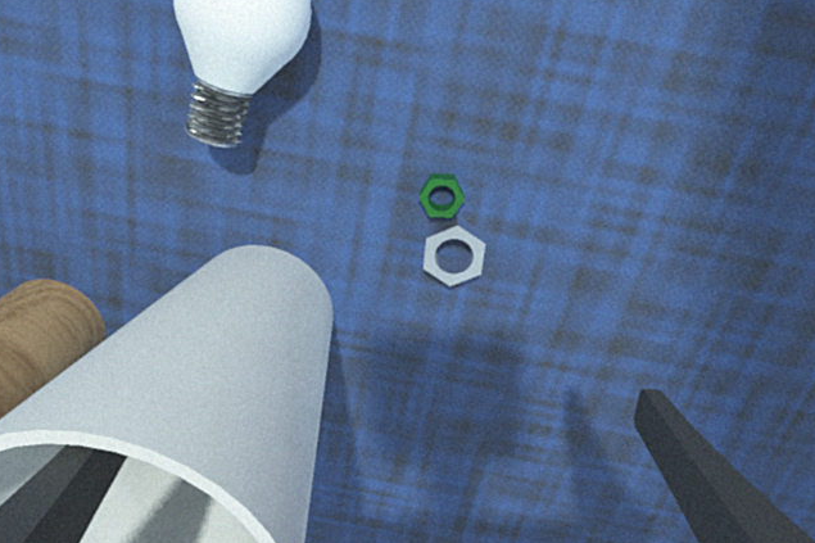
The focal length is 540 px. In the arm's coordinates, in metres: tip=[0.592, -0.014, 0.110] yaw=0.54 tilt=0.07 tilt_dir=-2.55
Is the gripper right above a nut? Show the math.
Nut: at (460, 266)
Where the gripper would land: (408, 249)
Error right in the image ≈ 0.018 m
Error up in the image ≈ -0.003 m
Image right, in the arm's axes = (cos(yaw), sin(yaw)) = (cos(0.54), sin(0.54)) = (0.858, 0.514)
Image up, in the arm's axes = (-sin(yaw), cos(yaw)) = (-0.514, 0.858)
Move = error right * image right + error up * image up = 0.018 * (0.858, 0.514) + (-0.003) * (-0.514, 0.858) = (0.017, 0.007) m
Target = tip + move = (0.592, -0.014) + (0.017, 0.007) = (0.609, -0.007) m
Distance to move = sqrt(0.017^2 + 0.007^2) = 0.018 m
Lined up (within 0.02 m)? 0.018 < 0.02, so yes
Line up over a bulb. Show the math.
Bulb: at (236, 26)
Where the gripper would land: (408, 249)
Error right in the image ≈ -0.042 m
Error up in the image ≈ 0.074 m
Image right, in the arm's axes = (cos(yaw), sin(yaw)) = (cos(0.54), sin(0.54)) = (0.858, 0.514)
Image up, in the arm's axes = (-sin(yaw), cos(yaw)) = (-0.514, 0.858)
Move = error right * image right + error up * image up = -0.042 * (0.858, 0.514) + 0.074 * (-0.514, 0.858) = (-0.074, 0.042) m
Target = tip + move = (0.592, -0.014) + (-0.074, 0.042) = (0.518, 0.028) m
Distance to move = sqrt((-0.074)^2 + 0.042^2) = 0.085 m
Lined up to begin with (within 0.02 m)? 0.085 >= 0.02, so no
